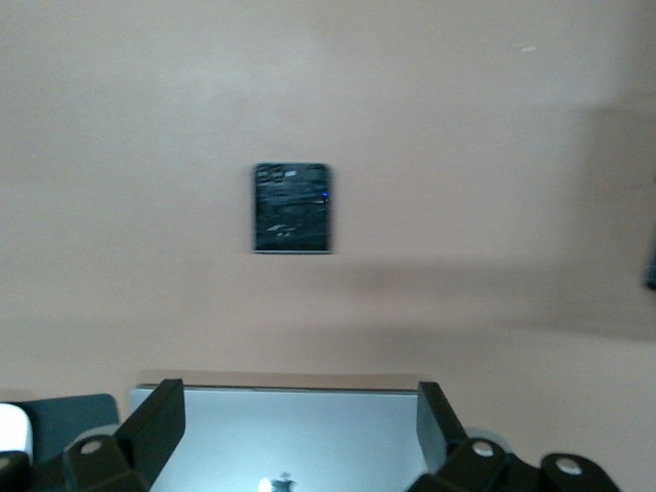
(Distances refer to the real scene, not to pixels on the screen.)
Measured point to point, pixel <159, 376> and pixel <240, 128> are 261 millimeters apart.
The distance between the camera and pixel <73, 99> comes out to 358 millimeters.
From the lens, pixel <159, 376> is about 403 millimeters away.
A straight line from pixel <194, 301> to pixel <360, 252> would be 170 millimeters long.
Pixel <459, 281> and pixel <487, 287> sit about 29 millimeters from each other.
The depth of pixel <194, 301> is 390 millimeters.
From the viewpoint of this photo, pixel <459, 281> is 388 millimeters away.
